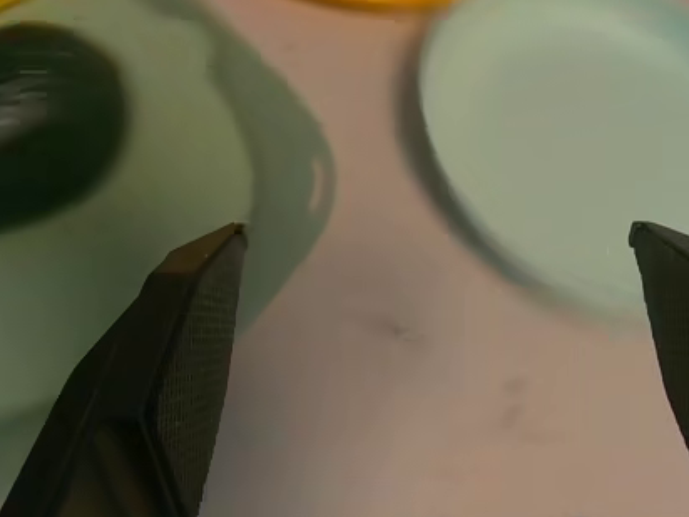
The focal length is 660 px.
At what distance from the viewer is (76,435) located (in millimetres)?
81

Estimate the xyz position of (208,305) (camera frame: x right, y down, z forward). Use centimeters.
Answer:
(-2.2, 0.7, 10.8)

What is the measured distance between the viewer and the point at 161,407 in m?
0.087

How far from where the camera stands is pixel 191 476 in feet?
0.319

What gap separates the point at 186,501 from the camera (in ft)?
0.312

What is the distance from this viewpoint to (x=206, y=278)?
4.29 inches

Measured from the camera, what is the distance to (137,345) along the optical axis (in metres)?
0.094

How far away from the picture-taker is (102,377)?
89 mm

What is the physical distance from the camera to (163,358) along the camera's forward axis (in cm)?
9.1

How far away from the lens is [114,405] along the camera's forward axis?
8.5cm
